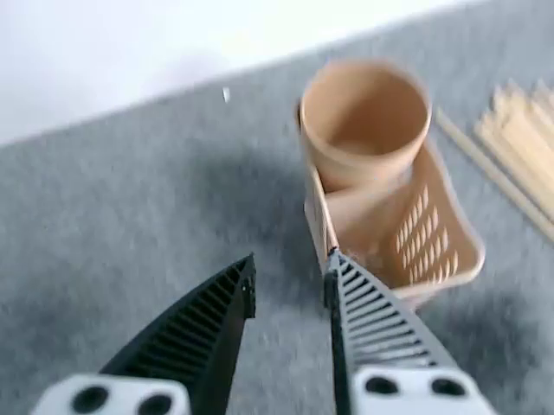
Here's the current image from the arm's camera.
[request] Depth reading at point column 306, row 393?
[reply] around 13 inches
[request] How do point column 326, row 181 and point column 431, row 15 compare, which is closer to the camera?
[reply] point column 326, row 181
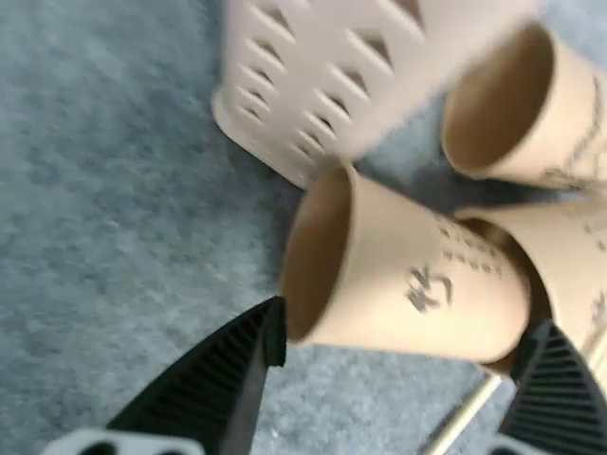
[request] Depth reading at point column 405, row 251?
[reply] around 6 inches
[request] How do point column 248, row 384 and point column 215, row 109 compare, which is closer to the camera?
[reply] point column 248, row 384
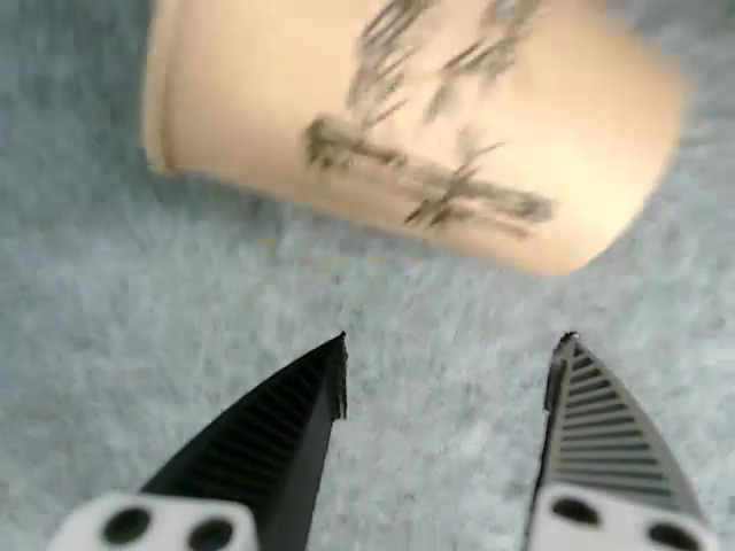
[request] Depth reading at point column 92, row 180?
[reply] around 6 inches
[request] How do point column 99, row 325 and point column 90, row 94 compare, which is closer to the camera?
[reply] point column 90, row 94
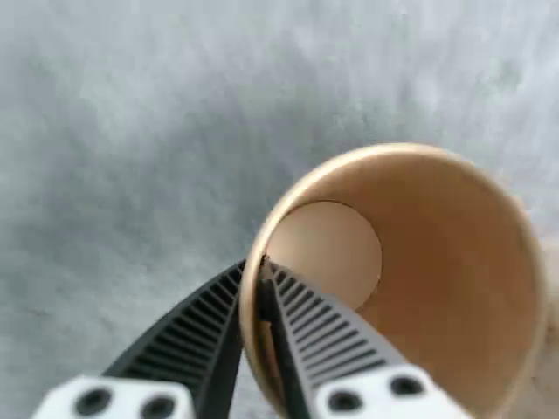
[request] Depth reading at point column 64, row 267?
[reply] around 8 inches
